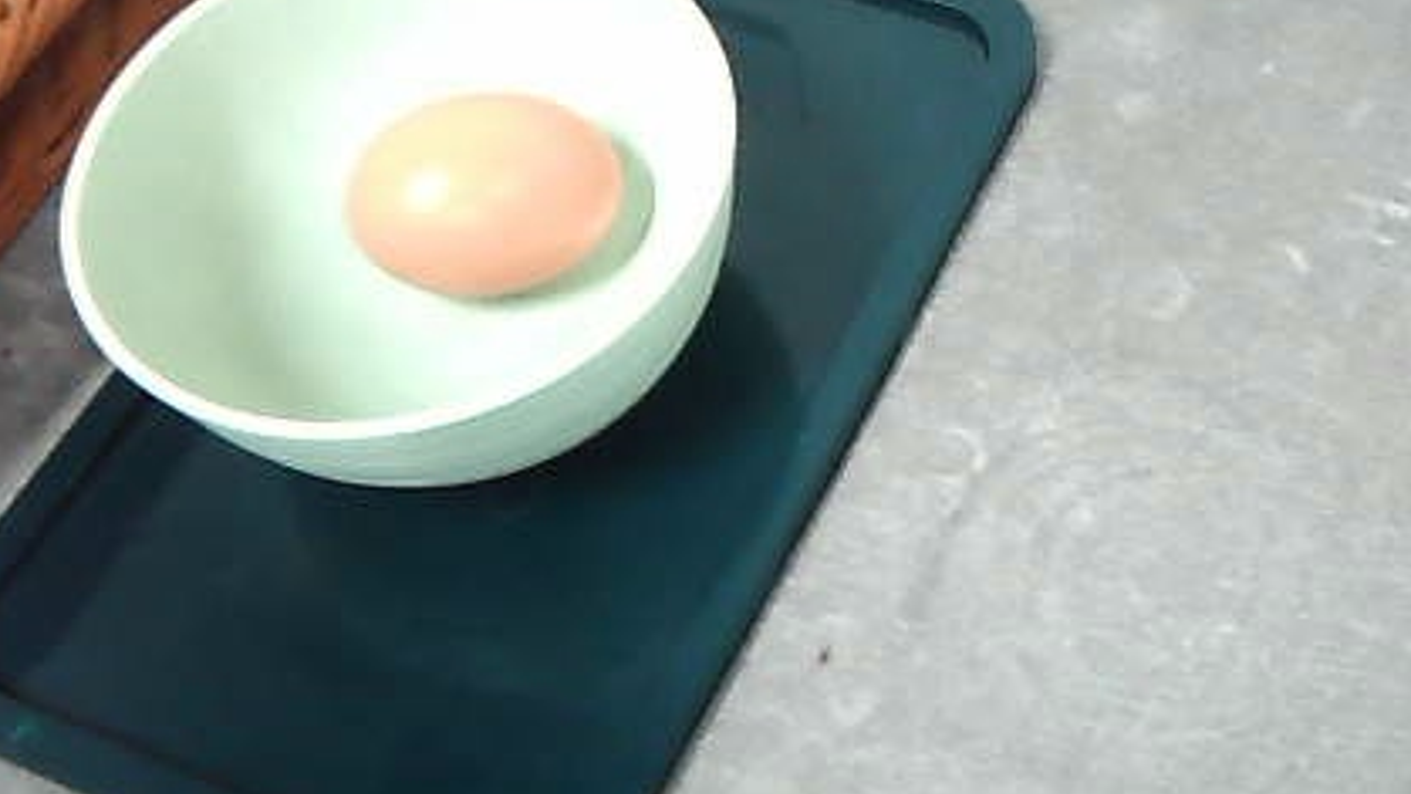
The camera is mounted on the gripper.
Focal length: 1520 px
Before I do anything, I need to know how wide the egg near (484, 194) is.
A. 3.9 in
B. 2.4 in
B. 2.4 in

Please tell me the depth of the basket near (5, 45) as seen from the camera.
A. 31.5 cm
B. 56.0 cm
A. 31.5 cm

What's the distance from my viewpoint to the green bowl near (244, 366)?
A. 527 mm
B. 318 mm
B. 318 mm

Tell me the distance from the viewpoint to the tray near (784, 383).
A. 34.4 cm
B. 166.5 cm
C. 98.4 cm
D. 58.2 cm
A. 34.4 cm

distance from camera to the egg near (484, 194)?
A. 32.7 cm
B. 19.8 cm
A. 32.7 cm

